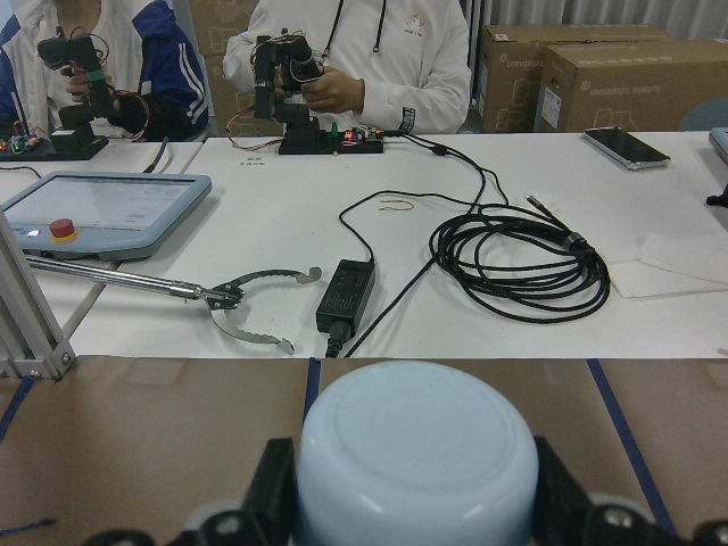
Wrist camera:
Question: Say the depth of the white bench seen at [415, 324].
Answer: 612 millimeters

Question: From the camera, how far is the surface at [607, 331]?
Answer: 595 millimeters

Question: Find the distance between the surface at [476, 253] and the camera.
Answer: 709 millimeters

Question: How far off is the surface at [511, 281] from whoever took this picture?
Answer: 652 millimeters

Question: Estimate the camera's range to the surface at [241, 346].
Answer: 589 millimeters

